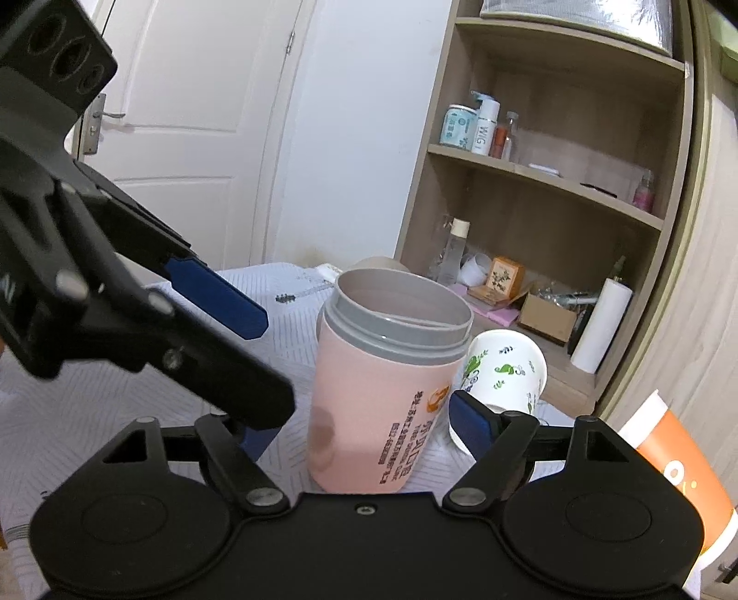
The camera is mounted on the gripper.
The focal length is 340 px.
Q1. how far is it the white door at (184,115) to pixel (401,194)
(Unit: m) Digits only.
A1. 0.823

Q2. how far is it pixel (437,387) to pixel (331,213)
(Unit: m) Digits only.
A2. 1.227

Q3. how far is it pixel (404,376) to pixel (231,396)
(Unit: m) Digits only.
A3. 0.061

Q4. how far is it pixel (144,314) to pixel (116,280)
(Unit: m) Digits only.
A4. 0.010

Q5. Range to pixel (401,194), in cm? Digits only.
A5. 106.3

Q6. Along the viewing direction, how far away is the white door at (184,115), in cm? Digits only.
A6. 93.0

